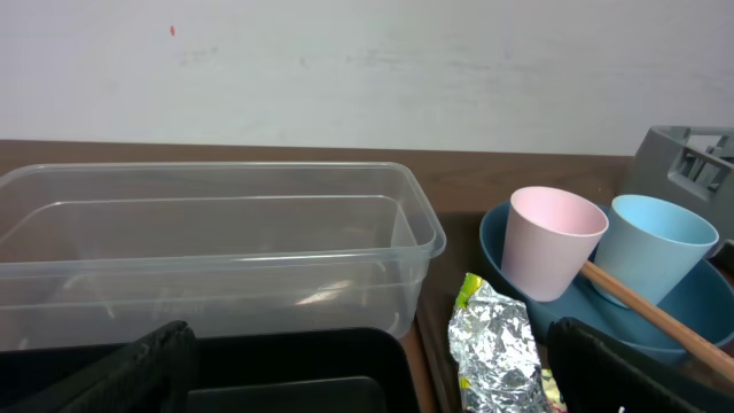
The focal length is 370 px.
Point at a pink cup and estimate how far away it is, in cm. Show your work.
Pixel: (548, 258)
Opposite edges: (509, 216), (582, 264)
Apparent size = sqrt((582 - 509)**2 + (264 - 216)**2) = 87 px
Actual size ~ 6.6 cm
Depth = focal length * actual size / apparent size = 370 * 6.6 / 87 = 28.1 cm
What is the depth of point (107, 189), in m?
0.310
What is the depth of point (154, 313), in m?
0.237
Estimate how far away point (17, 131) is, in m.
0.554
